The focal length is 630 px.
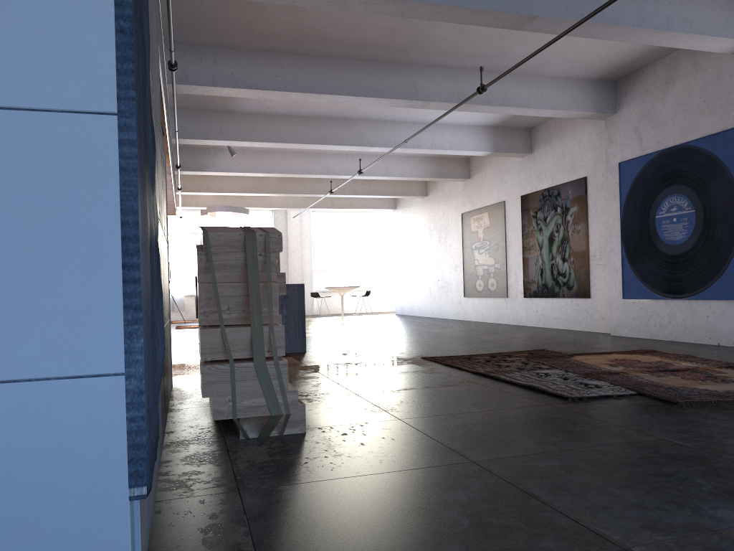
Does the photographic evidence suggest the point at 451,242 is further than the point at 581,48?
Yes

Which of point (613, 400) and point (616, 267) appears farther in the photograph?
point (616, 267)

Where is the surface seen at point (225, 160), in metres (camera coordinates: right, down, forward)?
(-3.64, -2.78, 13.69)

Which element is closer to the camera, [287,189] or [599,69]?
[599,69]

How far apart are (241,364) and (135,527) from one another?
69.5 inches

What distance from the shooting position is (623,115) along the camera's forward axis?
972 cm

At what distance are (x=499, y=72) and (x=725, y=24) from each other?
3.15 m

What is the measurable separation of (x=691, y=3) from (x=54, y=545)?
7521mm

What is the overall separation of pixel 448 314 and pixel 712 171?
31.3 ft

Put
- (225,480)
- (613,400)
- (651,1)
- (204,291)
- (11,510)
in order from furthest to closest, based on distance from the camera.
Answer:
1. (651,1)
2. (613,400)
3. (204,291)
4. (225,480)
5. (11,510)

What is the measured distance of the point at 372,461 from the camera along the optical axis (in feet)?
10.3

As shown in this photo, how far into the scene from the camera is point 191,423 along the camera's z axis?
418cm

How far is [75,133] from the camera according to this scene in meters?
1.68

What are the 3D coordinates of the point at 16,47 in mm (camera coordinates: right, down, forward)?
(-975, -624, 1640)

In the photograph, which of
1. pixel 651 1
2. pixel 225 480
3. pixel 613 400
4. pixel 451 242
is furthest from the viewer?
pixel 451 242

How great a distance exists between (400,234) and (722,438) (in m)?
17.5

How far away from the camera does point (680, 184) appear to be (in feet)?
28.3

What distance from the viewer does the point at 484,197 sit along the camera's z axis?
14.8 m

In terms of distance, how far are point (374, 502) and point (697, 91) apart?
7.87m

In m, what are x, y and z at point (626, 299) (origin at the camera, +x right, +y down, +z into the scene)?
(3.58, 0.16, 9.79)

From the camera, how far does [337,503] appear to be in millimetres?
2529

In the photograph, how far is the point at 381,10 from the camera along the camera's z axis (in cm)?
597

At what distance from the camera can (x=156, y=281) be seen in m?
2.28
